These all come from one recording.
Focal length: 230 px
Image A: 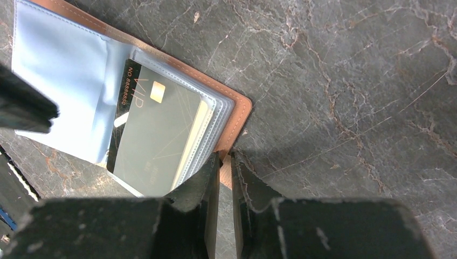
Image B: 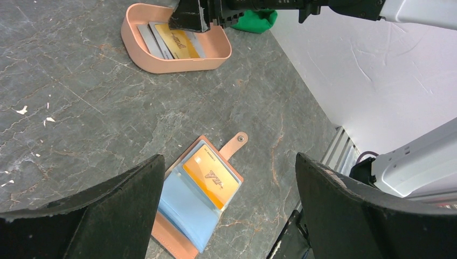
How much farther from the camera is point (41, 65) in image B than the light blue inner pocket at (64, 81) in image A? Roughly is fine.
12 cm
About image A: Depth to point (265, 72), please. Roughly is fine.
13 cm
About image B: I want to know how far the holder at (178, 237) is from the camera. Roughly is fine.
28 cm
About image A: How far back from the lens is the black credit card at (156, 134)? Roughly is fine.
14 cm
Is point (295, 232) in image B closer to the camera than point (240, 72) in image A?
no
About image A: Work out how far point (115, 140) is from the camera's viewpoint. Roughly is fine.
16 cm
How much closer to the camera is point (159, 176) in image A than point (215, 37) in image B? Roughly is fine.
31 cm
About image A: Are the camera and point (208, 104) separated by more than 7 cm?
yes
